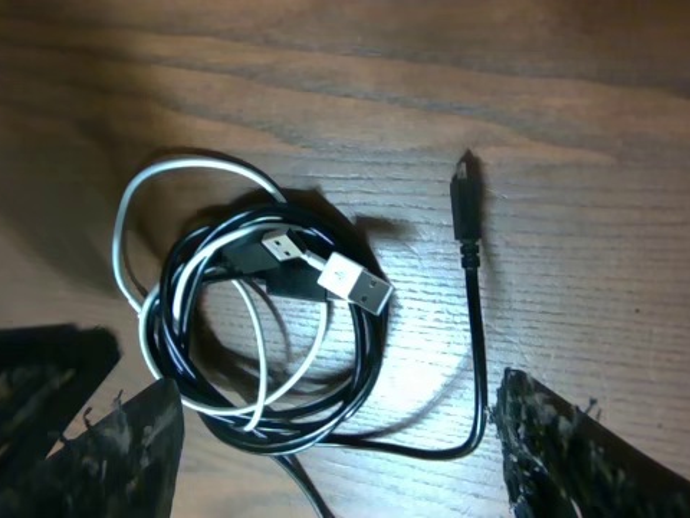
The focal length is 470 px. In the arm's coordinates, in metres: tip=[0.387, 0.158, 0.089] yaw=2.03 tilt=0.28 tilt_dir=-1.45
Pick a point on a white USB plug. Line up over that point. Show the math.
White USB plug: at (345, 278)
Spot straight below the gripper: (397, 266)
Gap right in the picture ≈ -0.015 m
Gap up in the picture ≈ 0.001 m
Picture right, in the arm's axes = (cos(yaw), sin(yaw)) = (cos(2.03), sin(2.03)) = (-0.443, 0.896)
Picture up, in the arm's axes = (-sin(yaw), cos(yaw)) = (-0.896, -0.443)
Move = gap right * picture right + gap up * picture up = -0.015 * (-0.443, 0.896) + 0.001 * (-0.896, -0.443) = (0.006, -0.014) m
New position = tip + move = (0.387, 0.158) + (0.006, -0.014) = (0.393, 0.144) m
Length of the move = sqrt(0.006^2 + (-0.014)^2) = 0.015 m
Lined up before the move (within 0.02 m)? 0.015 < 0.02, so yes
